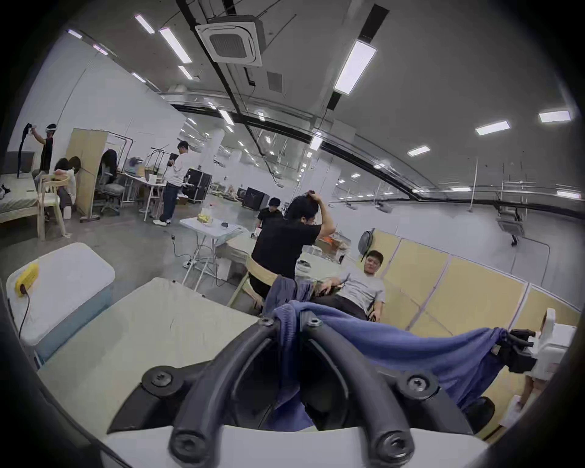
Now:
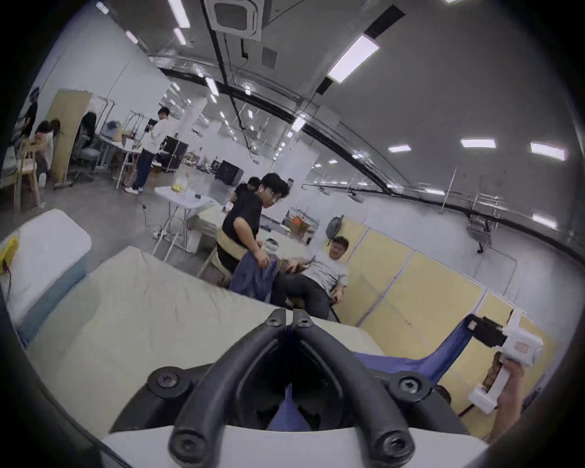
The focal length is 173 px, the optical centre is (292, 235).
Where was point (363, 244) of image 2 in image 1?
[397, 256]
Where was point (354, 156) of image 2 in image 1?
[375, 167]
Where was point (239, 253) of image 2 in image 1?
[269, 278]
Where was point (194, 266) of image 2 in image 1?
[225, 294]
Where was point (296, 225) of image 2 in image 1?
[327, 244]
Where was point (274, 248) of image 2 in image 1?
[306, 269]
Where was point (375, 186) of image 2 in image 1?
[401, 193]
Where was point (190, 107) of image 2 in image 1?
[209, 139]
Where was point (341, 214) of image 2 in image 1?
[371, 227]
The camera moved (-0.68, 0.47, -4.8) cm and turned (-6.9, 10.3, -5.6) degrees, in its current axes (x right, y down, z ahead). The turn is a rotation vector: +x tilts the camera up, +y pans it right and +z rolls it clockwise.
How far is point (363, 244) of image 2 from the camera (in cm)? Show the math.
Same point in image 1: (397, 256)
Lens distortion: too large to triangulate
Depth by eye ~ 257.1 cm
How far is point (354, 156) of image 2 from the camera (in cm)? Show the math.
Same point in image 1: (375, 167)
Lens distortion: too large to triangulate
Depth by eye ~ 617.9 cm
